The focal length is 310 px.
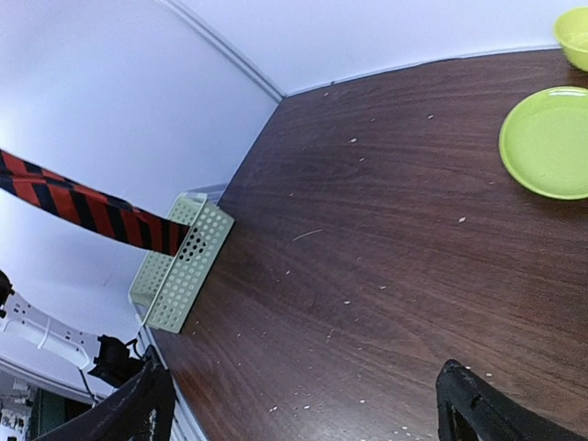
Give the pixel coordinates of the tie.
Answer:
(84, 209)

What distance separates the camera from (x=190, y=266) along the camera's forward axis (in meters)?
0.579

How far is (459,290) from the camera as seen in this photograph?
0.265 meters

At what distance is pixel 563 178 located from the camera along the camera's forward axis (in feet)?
0.740

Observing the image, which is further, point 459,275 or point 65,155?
point 65,155

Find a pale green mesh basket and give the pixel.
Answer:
[179,266]

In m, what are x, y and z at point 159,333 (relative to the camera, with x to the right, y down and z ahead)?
(-0.322, 0.266, 0.639)

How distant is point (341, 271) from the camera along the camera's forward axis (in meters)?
0.382

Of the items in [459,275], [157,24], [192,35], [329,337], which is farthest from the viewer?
[192,35]

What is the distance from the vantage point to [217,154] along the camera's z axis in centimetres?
79.0

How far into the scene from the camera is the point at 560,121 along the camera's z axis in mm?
245

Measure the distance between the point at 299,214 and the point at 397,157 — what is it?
0.583 ft

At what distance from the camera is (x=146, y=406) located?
74 mm

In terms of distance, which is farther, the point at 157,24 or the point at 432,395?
the point at 157,24

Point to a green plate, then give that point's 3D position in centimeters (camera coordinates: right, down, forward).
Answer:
(548, 141), at (26.6, -8.2, 25.0)

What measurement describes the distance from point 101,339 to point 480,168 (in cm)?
66.3

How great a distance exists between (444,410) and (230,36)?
84.8cm

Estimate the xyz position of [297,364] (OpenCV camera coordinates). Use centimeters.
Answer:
(-0.2, 17.7, 35.2)

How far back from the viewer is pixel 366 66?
0.583 m

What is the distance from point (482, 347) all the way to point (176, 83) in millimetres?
807
